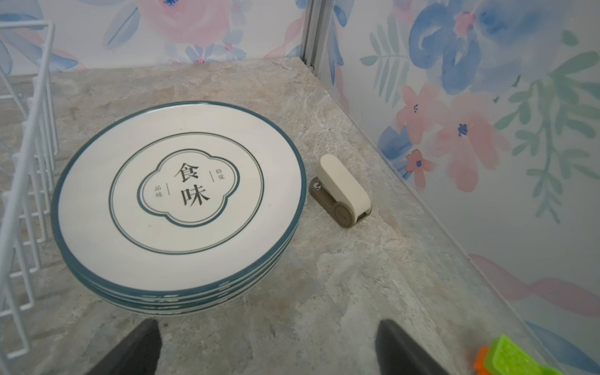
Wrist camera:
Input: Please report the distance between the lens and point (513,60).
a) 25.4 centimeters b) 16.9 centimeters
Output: a
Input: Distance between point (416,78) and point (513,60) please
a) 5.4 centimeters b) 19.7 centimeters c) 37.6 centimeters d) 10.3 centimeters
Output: d
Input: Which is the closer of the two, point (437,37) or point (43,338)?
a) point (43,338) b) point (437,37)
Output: a
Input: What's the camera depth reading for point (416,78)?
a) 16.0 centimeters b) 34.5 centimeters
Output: b
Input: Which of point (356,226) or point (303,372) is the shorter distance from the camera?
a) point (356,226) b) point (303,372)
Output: b
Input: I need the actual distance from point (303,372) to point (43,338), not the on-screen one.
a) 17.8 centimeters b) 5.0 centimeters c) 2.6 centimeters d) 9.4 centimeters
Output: a
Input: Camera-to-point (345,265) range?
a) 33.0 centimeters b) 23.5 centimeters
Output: b
